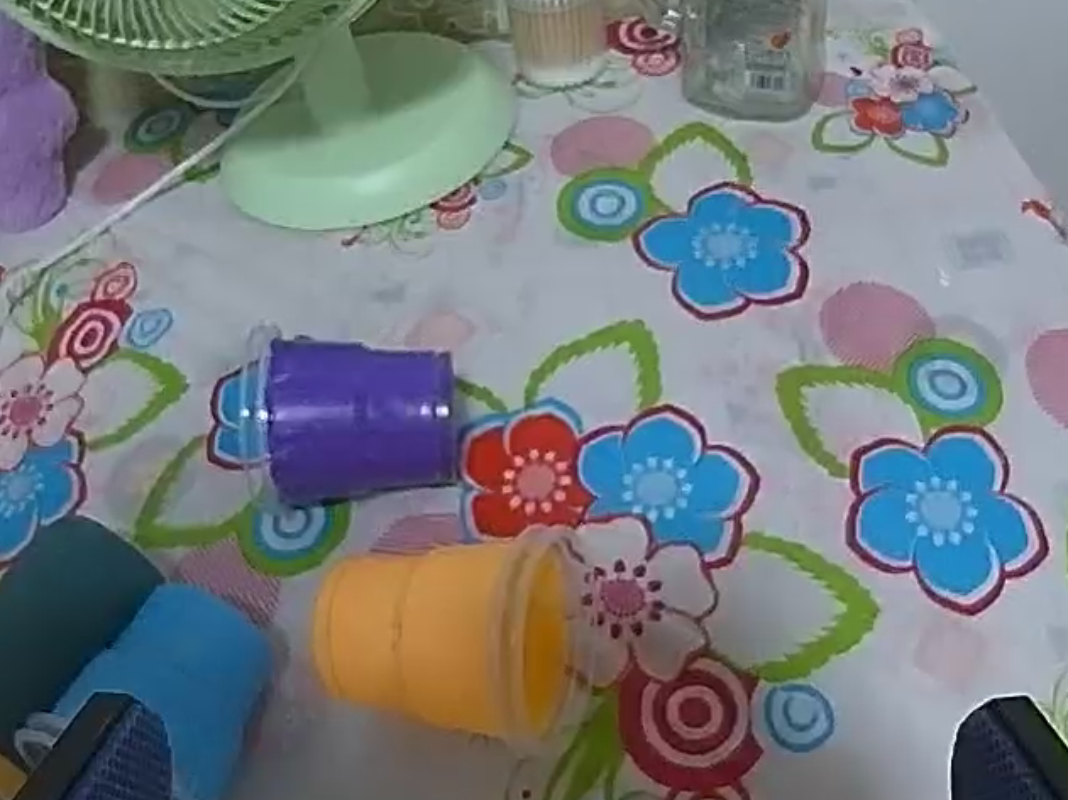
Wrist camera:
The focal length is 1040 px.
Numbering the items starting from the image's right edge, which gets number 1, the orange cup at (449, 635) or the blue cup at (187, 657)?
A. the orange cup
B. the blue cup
A
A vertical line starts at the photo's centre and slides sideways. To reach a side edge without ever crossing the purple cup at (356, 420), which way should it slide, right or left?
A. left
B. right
B
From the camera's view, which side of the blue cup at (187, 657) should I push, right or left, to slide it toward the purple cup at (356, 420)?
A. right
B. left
B
